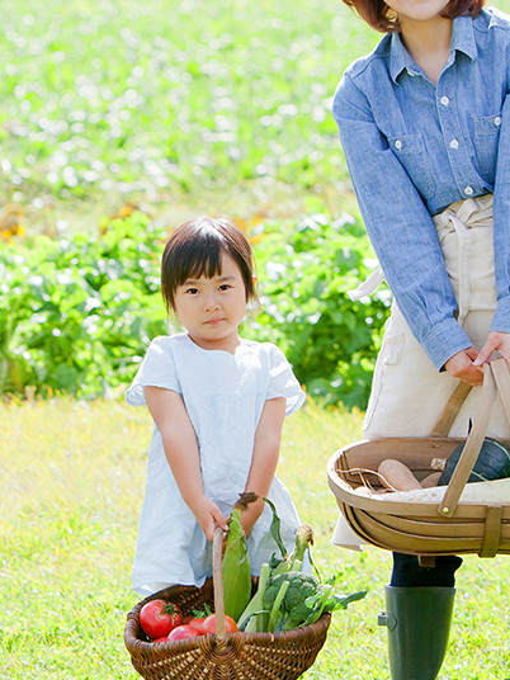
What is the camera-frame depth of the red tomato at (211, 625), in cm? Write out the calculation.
Edge pixels: (201, 627), (236, 625)
True size across the line of sight ≈ 8.6 cm
Size in pixels = √((236 - 201)² + (627 - 625)²) = 35 px
Focal length ≈ 2170 px
Depth = focal length × true size / size in pixels = 2170 × 8.6 / 35 = 533.2 cm
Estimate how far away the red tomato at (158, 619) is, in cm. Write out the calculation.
Edge pixels: (144, 633), (176, 605)
True size across the line of sight ≈ 10.7 cm
Size in pixels = √((176 - 144)² + (633 - 605)²) = 43 px
Depth = focal length × true size / size in pixels = 2170 × 10.7 / 43 = 540.0 cm
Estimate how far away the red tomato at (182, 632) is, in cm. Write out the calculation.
Edge pixels: (167, 636), (197, 630)
True size across the line of sight ≈ 7.4 cm
Size in pixels = √((197 - 167)² + (636 - 630)²) = 31 px
Depth = focal length × true size / size in pixels = 2170 × 7.4 / 31 = 518.0 cm
